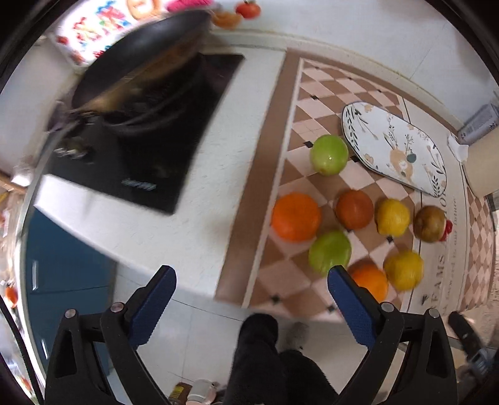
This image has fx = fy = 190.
Would turning the camera left swing it toward or away from the green fruit at [330, 151]?
Answer:
away from
Reading the photo left to right like a line of English text, do you come to the patterned plate at [390, 146] before or after the photo's centre?
Answer:
after
To keep a napkin apart from the green fruit at [330, 151], which side of the photo, left or right, should it be placed on?
Answer:
left
